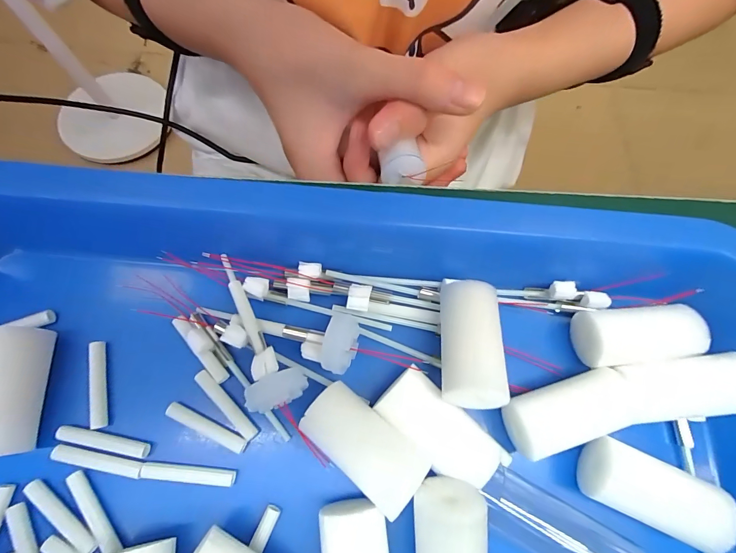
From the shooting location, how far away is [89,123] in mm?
1021

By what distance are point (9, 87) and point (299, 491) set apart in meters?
1.78

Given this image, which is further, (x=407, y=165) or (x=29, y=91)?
(x=29, y=91)

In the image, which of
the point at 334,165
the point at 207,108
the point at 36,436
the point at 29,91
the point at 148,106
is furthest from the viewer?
the point at 29,91

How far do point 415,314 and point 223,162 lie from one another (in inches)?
11.34

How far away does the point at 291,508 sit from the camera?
4.78 inches

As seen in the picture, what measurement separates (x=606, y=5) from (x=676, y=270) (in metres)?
0.19

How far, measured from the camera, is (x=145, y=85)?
44.88 inches

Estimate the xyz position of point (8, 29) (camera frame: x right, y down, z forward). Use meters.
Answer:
(-1.208, -0.827, 1.217)

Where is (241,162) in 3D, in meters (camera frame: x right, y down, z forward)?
(-0.118, -0.107, 0.340)

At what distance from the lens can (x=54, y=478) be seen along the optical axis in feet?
0.40

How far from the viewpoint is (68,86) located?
1436 millimetres

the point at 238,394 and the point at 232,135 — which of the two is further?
the point at 232,135

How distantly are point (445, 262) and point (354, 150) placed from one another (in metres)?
0.07

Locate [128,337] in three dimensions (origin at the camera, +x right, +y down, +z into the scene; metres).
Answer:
(-0.092, 0.023, 0.139)

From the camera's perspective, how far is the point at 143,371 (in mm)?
135

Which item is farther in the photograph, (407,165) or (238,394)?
(407,165)

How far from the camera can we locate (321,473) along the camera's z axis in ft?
0.41

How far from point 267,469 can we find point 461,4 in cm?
25.0

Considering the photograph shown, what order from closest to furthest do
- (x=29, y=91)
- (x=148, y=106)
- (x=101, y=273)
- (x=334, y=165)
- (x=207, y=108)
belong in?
(x=101, y=273) → (x=334, y=165) → (x=207, y=108) → (x=148, y=106) → (x=29, y=91)

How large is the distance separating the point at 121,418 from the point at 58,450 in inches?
0.77

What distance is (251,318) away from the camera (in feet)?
0.43

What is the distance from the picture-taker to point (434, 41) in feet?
0.74
